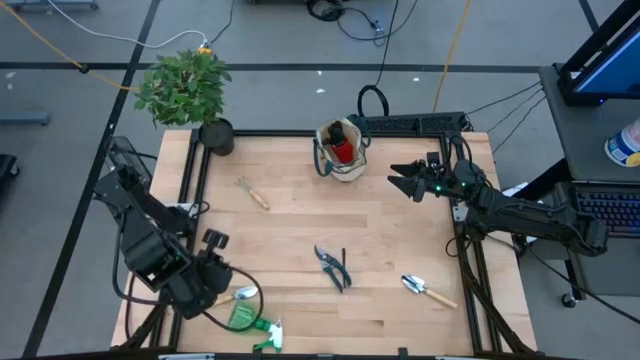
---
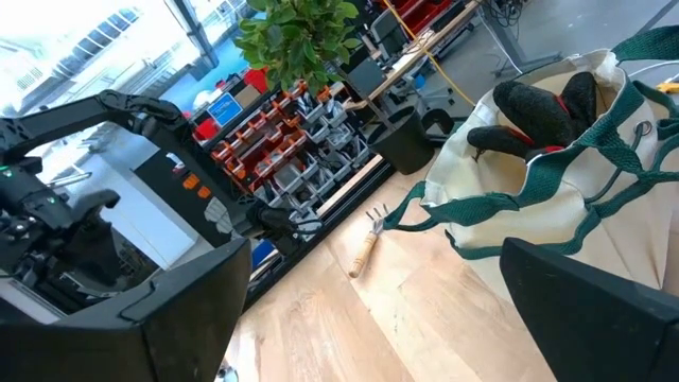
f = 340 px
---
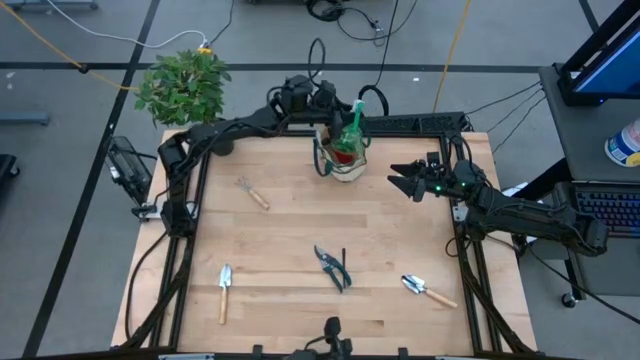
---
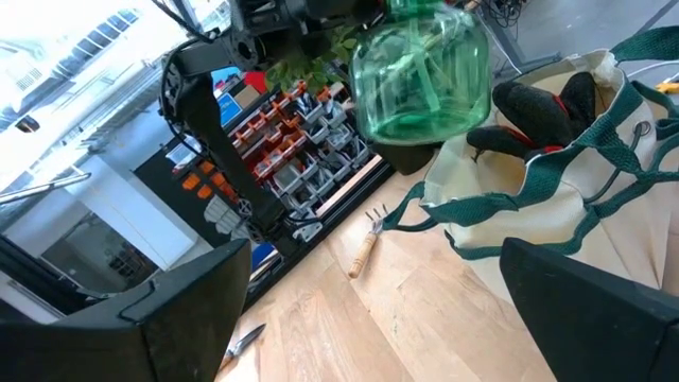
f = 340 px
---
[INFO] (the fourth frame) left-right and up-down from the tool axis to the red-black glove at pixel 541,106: 14.7 centimetres right, then 2.5 centimetres up
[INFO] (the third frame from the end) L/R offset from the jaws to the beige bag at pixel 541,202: 10.8 centimetres right
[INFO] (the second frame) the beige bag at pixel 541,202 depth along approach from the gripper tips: 9.3 centimetres
